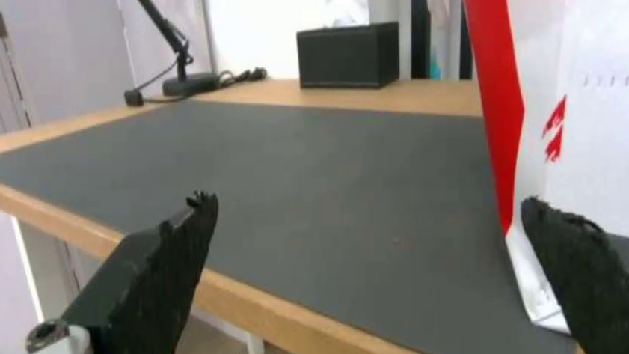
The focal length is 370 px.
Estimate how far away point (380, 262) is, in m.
0.29
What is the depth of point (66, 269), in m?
1.01
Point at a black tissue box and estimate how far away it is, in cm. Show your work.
Position in the image: (345, 54)
Edges: (298, 61), (398, 54)
Size in pixels = sqrt((398 - 298)**2 + (61 - 54)**2) = 100 px
True size ~ 22.7 cm
Distance = focal length * true size / size in pixels = 370 * 22.7 / 100 = 84.0 cm
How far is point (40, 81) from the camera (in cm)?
100.6
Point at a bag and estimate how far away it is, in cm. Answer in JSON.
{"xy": [622, 87], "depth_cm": 16.8}
